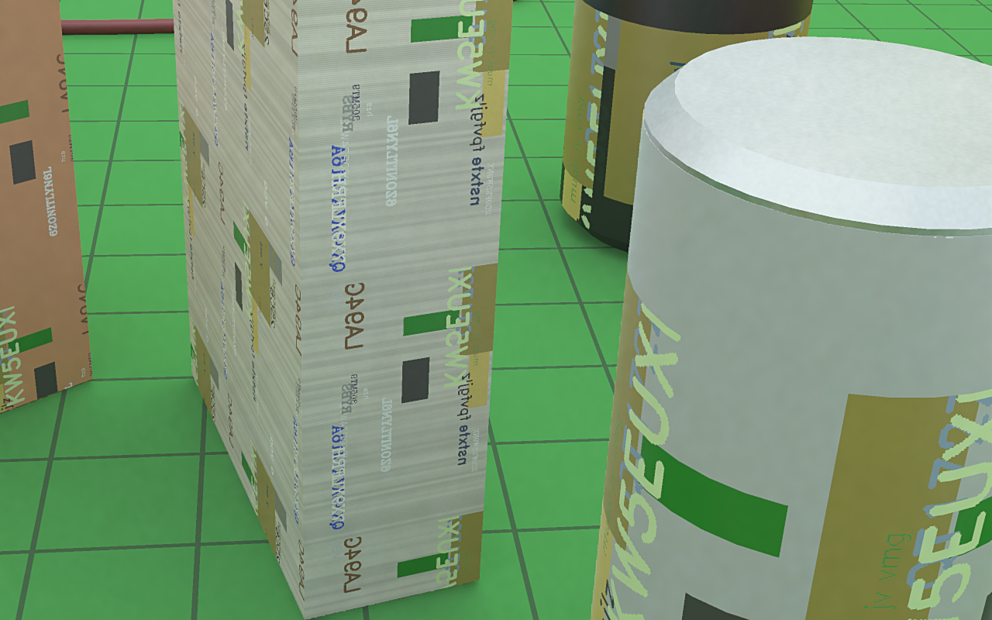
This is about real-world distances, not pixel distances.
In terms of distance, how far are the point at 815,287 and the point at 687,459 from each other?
37mm

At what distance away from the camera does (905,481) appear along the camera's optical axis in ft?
0.694

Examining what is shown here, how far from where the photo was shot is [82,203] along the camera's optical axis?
1.502 ft

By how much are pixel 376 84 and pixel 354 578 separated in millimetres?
102

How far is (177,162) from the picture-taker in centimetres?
48.8

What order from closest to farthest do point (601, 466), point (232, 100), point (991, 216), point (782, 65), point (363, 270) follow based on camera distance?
point (991, 216), point (782, 65), point (363, 270), point (232, 100), point (601, 466)

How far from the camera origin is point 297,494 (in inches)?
11.34

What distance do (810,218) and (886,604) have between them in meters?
0.063

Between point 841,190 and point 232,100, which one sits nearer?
point 841,190

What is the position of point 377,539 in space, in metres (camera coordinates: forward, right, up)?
(0.296, -0.023, -0.044)

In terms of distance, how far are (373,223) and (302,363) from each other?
29 mm

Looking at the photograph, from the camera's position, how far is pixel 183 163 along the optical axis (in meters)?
0.345

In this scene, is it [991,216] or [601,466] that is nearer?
[991,216]

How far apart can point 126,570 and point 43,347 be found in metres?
0.072

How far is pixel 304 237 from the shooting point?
10.17 inches

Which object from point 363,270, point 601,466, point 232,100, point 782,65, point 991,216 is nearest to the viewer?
point 991,216

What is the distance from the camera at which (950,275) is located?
19.6 centimetres

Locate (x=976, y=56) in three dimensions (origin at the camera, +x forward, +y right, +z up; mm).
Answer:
(620, 195, 102)

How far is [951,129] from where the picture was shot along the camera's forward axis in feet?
0.696

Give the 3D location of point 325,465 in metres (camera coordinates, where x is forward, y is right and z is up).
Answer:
(0.282, -0.032, -0.029)

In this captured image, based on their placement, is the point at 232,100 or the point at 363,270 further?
the point at 232,100

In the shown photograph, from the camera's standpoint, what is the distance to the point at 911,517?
21.5cm

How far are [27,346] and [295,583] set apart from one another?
98 mm
